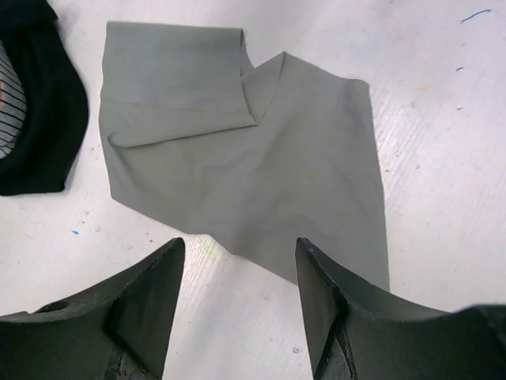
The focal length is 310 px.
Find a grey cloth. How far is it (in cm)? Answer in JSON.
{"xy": [257, 158], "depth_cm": 24.6}
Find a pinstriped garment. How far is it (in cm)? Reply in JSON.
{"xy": [13, 102], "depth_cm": 21.5}
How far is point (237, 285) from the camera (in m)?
0.244
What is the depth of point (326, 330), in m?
0.090
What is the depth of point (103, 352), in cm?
6.7
